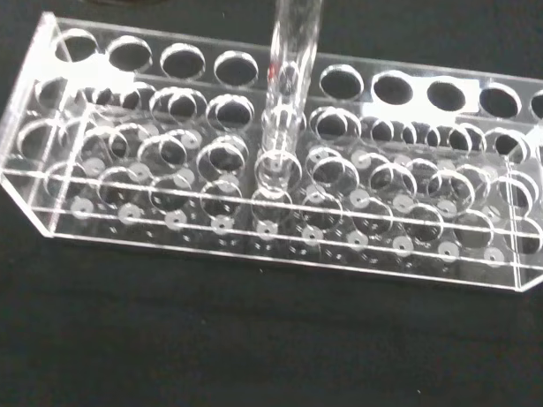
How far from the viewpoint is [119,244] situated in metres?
0.28

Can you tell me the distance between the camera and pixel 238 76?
263 mm

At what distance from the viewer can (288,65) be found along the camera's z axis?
0.661 ft

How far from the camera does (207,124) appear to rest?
248 millimetres

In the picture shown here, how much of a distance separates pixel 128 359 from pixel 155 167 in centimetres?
9.1

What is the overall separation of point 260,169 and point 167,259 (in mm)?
74

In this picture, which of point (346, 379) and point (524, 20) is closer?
point (346, 379)

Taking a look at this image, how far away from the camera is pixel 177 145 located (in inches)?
9.95

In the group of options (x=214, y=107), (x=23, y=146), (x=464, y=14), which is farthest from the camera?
(x=464, y=14)

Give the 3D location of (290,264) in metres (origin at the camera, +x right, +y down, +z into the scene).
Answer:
(0.010, 0.032, 0.279)

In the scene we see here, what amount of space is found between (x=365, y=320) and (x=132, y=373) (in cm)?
11.5

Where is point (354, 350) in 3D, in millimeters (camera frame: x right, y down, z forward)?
(40, 72, 264)

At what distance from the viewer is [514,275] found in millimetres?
282

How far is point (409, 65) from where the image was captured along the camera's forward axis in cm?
24.6

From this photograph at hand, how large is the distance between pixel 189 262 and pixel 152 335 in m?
0.04

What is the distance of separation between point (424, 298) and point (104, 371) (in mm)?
160

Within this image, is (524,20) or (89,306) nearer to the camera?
(89,306)

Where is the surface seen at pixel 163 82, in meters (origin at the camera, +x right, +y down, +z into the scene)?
(-0.048, -0.054, 0.241)

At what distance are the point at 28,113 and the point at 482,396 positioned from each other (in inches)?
9.55

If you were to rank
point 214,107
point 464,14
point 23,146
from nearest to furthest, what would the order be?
point 23,146 < point 214,107 < point 464,14

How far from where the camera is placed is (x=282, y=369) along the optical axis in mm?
257

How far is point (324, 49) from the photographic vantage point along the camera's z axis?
343 mm

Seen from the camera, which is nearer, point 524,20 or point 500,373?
point 500,373
